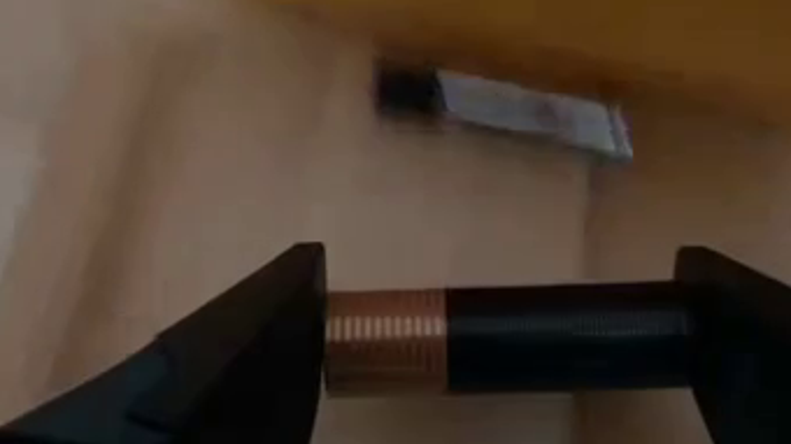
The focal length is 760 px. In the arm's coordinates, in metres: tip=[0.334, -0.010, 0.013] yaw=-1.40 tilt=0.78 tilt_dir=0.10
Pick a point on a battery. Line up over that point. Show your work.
Battery: pixel (508, 342)
Spot straight below the gripper: (498, 278)
Error right in the picture ~ -0.001 m
Error up in the picture ~ -0.012 m
Picture right, in the arm's axes = (cos(yaw), sin(yaw)) = (cos(-1.40), sin(-1.40)) = (0.170, -0.985)
Picture up, in the arm's axes = (-sin(yaw), cos(yaw)) = (0.985, 0.170)
Move = error right * picture right + error up * picture up = -0.001 * (0.170, -0.985) + (-0.012) * (0.985, 0.170) = (-0.012, -0.001) m
Goal = tip + move = (0.334, -0.010) + (-0.012, -0.001) = (0.322, -0.011) m
Length of the move = sqrt((-0.012)**2 + (-0.001)**2) = 0.012 m
Already lined up (within 0.02 m)? 0.012 < 0.02, so yes
